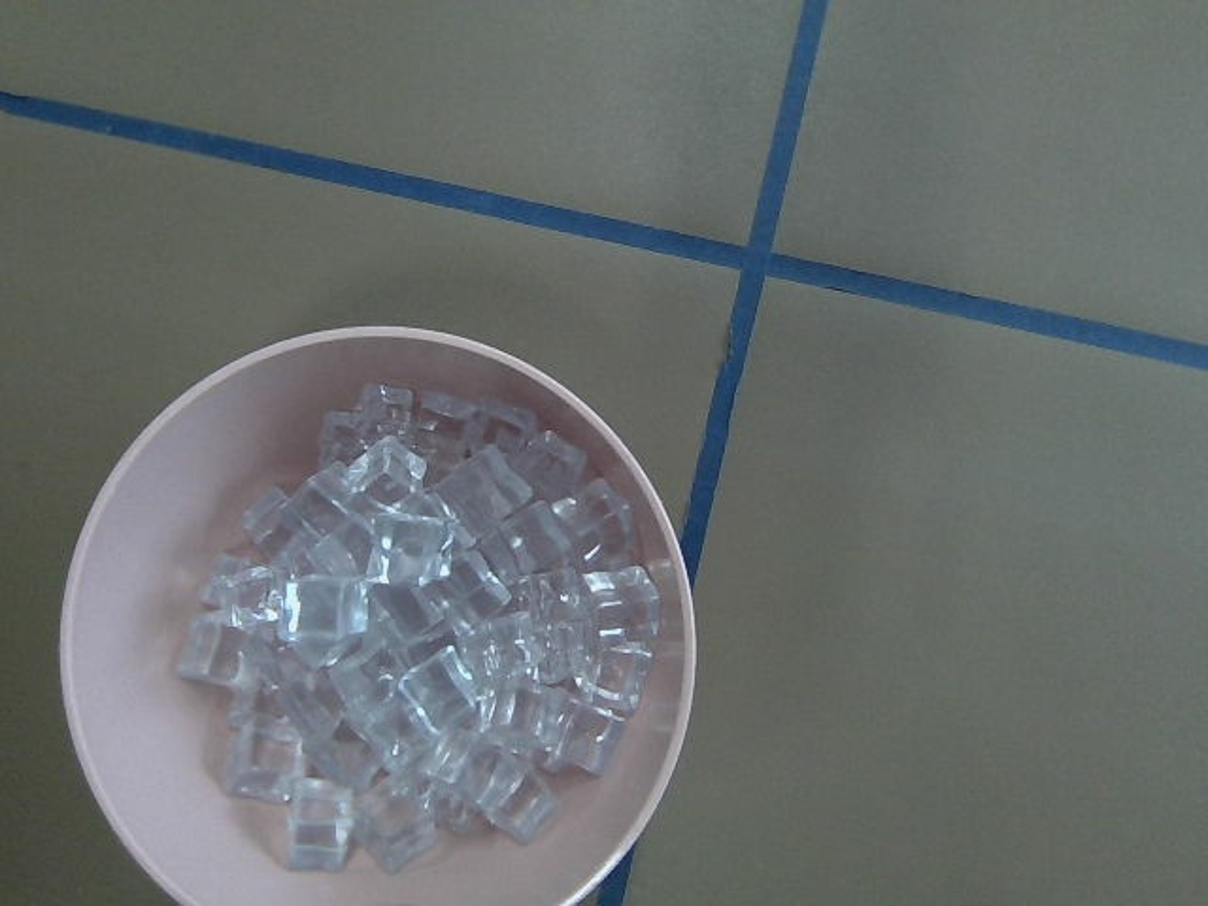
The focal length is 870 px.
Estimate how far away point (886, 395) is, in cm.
36.7
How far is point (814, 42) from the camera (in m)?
0.37
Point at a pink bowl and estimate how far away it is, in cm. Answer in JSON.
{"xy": [148, 731], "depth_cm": 30.3}
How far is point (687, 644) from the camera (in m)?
0.27
